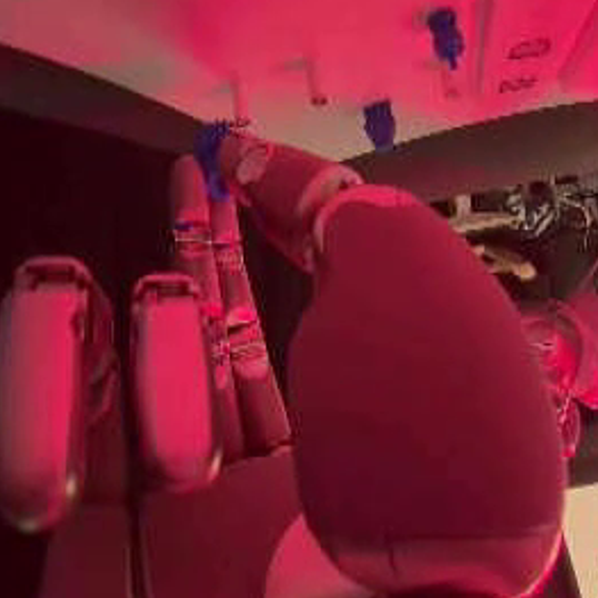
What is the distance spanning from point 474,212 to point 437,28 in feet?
4.93

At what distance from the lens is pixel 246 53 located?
0.393 feet

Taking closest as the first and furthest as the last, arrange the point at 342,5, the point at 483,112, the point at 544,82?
the point at 342,5, the point at 544,82, the point at 483,112

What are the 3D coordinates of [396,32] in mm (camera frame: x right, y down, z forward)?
(46, -98, 117)

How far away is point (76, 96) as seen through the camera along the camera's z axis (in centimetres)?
11.6

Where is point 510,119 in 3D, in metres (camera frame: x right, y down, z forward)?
(0.186, -0.123, 0.212)

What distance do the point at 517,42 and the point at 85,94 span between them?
0.713 feet

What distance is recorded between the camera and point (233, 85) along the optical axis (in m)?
0.14

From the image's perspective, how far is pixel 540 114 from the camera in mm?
199

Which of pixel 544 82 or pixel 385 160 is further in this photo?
pixel 385 160

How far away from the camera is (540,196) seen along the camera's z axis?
108.4 centimetres

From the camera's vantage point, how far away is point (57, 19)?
6.9 cm

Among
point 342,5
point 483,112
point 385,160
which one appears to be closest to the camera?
point 342,5

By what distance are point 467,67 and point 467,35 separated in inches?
1.07

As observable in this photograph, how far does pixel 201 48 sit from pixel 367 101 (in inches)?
4.38

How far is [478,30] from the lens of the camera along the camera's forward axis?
4.29 inches

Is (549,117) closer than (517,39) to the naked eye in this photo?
No

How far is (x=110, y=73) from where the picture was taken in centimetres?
10.8

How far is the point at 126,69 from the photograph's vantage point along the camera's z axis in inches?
4.27

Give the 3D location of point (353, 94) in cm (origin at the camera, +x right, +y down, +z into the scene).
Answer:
(3.4, -10.0, 16.9)

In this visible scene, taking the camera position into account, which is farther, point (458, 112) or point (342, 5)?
point (458, 112)

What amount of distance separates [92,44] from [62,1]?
0.078 feet

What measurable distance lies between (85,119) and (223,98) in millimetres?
81
